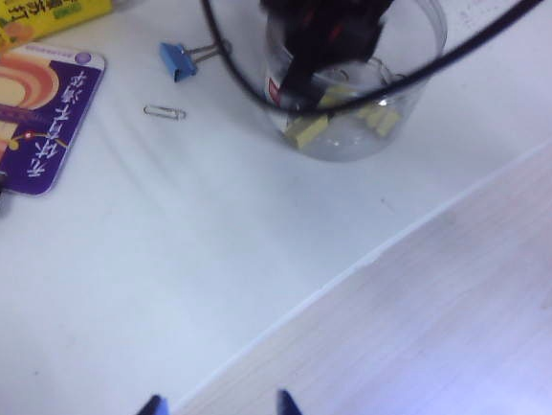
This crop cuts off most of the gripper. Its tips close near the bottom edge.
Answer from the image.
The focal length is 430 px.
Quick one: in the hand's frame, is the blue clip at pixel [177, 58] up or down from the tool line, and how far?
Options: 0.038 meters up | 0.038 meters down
0.038 meters up
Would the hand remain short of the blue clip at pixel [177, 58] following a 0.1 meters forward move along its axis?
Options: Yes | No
Yes
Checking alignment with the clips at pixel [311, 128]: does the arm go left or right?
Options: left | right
right
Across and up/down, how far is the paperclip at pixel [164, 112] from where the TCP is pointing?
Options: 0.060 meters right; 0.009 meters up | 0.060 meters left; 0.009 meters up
0.060 meters left; 0.009 meters up
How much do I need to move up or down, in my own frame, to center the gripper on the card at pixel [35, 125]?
0.005 meters up
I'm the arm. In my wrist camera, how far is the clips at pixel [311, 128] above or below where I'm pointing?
0.005 meters up
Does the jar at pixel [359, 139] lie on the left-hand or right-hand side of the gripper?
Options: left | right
right
